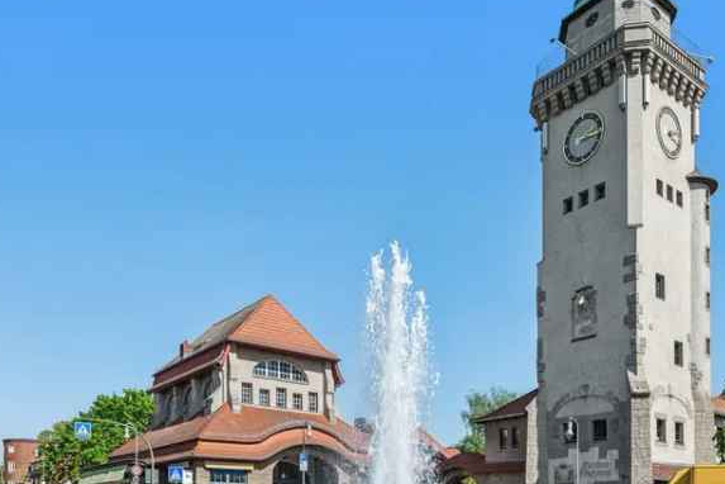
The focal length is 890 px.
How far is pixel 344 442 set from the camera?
5360 centimetres

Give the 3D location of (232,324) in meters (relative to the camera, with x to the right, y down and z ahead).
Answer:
(-8.93, 5.68, 61.09)

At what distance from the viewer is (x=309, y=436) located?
50.4 metres

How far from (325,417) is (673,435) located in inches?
933

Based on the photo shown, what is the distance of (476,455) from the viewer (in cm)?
5654

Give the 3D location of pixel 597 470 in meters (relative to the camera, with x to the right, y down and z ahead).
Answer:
(11.23, 10.90, 42.27)

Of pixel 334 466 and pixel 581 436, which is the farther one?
pixel 334 466

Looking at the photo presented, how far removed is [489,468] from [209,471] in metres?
16.1

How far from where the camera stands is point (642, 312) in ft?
139

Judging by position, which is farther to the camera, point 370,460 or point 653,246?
point 653,246

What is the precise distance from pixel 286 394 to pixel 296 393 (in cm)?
87

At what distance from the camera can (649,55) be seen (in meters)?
44.2

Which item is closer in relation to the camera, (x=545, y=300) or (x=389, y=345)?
(x=389, y=345)

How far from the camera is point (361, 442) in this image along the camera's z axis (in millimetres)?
54207

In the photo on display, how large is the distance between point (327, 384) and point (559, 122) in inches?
921

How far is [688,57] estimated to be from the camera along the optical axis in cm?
4747

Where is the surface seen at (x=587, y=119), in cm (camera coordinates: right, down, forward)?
(1195, -647, 4704)

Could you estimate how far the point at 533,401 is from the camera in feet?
158

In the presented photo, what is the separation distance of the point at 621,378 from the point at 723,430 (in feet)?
21.1

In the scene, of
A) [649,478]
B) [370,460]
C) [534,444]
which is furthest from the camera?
[534,444]

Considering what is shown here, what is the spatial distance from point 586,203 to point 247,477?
2363 cm

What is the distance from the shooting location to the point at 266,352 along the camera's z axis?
188 ft

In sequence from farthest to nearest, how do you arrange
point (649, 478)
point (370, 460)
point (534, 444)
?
point (534, 444) > point (649, 478) > point (370, 460)
